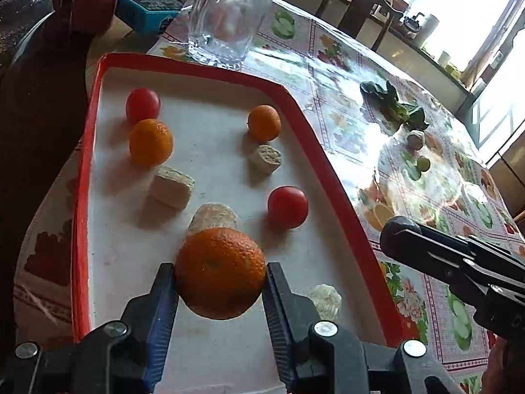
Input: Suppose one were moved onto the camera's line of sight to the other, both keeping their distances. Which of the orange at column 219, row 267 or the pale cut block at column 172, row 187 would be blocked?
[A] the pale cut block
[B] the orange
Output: A
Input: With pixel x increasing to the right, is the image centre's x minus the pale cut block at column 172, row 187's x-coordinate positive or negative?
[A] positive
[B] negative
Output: A
